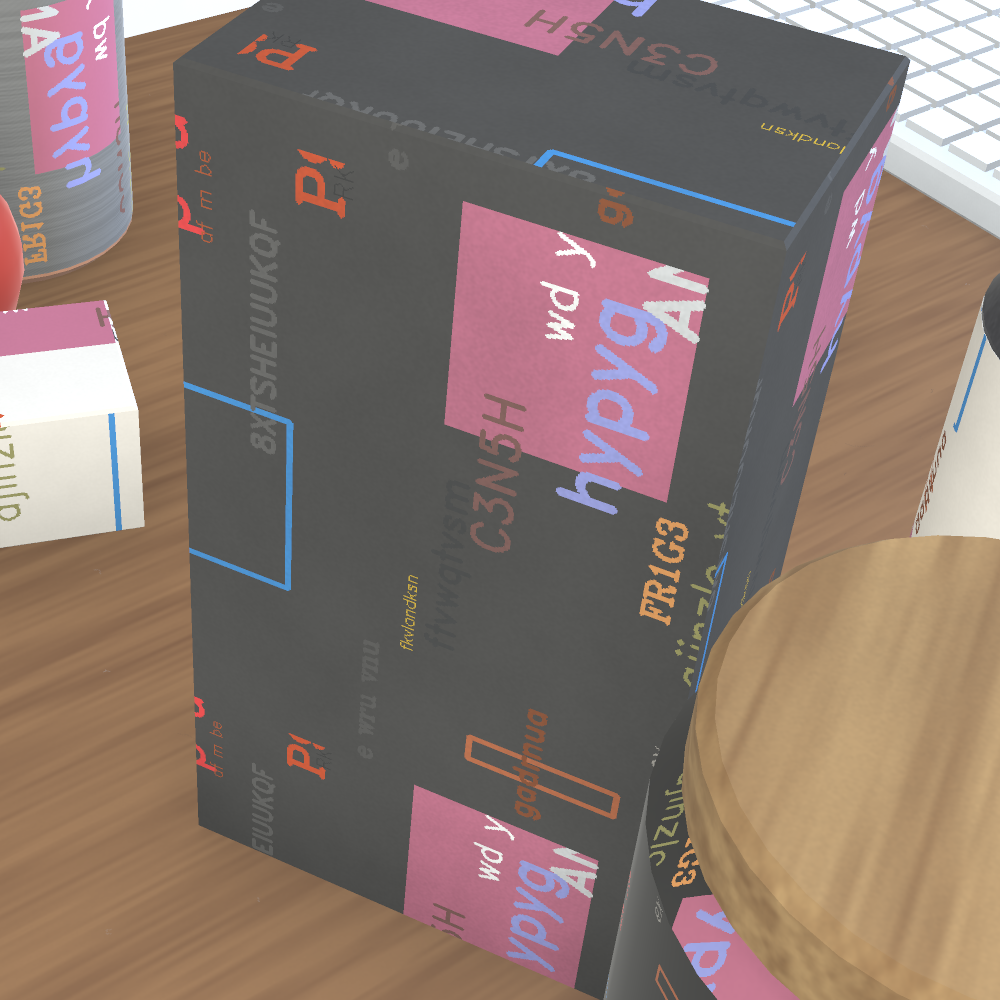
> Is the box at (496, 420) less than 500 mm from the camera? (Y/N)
Y.
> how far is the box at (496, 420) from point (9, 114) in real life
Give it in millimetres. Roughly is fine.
258 mm.
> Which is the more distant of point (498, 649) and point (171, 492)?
Point (171, 492).
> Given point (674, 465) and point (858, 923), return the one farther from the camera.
Point (674, 465).
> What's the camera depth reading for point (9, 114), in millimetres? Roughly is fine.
483 mm.
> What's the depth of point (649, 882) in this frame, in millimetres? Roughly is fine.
223 mm.
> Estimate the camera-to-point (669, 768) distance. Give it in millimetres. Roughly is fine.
232 mm.
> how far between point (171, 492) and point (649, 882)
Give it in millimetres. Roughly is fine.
261 mm.
